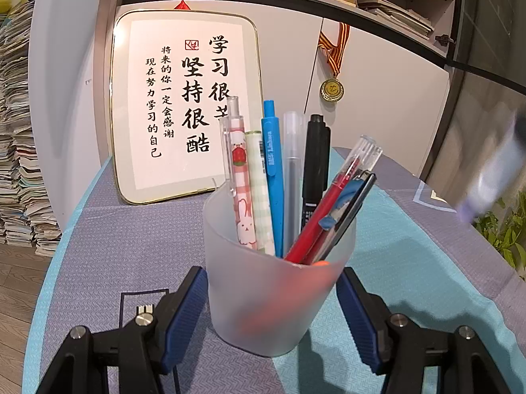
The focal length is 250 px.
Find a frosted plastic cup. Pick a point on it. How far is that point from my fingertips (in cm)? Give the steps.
Where the fingertips would meet: pixel (274, 272), depth ≈ 13.1 cm
Frosted plastic cup: pixel (265, 300), depth ≈ 10.2 cm
Ahead = object depth - fingertip depth = 10.2 - 13.1 = -2.9 cm
Right of the fingertips ≈ -0.4 cm
Down from the fingertips ≈ 0.5 cm
Distance = sqrt(ahead^2 + right^2 + down^2) = sqrt((-2.9)^2 + (-0.4)^2 + 0.5^2) = 3.0 cm
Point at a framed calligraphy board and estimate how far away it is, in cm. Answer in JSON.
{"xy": [177, 64], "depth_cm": 23.0}
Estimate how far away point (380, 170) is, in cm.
44.2
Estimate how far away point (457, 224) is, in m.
0.323
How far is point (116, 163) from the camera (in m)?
0.216
